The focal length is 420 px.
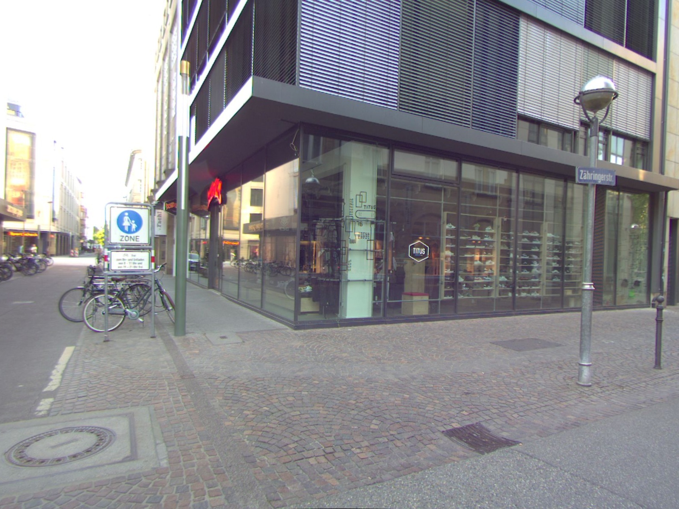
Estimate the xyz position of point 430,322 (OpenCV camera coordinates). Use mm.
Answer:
(1978, 1418, 8991)

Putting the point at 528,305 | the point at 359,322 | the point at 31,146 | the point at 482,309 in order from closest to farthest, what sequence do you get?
the point at 359,322, the point at 482,309, the point at 528,305, the point at 31,146

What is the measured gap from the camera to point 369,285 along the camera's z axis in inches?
364

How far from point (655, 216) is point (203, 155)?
14.8m

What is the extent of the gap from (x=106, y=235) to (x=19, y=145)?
65.3 meters

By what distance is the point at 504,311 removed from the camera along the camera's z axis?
1075 cm

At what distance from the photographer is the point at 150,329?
7098mm

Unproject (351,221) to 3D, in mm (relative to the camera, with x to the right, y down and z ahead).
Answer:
(253, -688, 9041)

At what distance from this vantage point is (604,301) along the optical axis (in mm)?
14880

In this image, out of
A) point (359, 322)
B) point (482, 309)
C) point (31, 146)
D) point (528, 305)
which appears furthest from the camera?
point (31, 146)

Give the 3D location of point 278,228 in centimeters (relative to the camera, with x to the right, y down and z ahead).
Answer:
(-128, -52, 878)

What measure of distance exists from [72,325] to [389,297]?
698 cm

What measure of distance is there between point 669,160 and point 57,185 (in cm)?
8045

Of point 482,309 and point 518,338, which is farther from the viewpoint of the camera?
point 482,309

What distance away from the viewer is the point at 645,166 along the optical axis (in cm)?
1379

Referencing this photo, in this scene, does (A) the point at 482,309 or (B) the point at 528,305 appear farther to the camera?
(B) the point at 528,305

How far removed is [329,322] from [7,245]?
69.1 meters

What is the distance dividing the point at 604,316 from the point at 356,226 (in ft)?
23.8

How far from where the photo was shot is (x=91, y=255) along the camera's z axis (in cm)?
663

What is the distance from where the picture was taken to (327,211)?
21540 mm

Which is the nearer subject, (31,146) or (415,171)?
(415,171)

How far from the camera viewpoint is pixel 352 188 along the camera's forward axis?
904cm

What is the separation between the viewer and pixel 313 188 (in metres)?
12.5
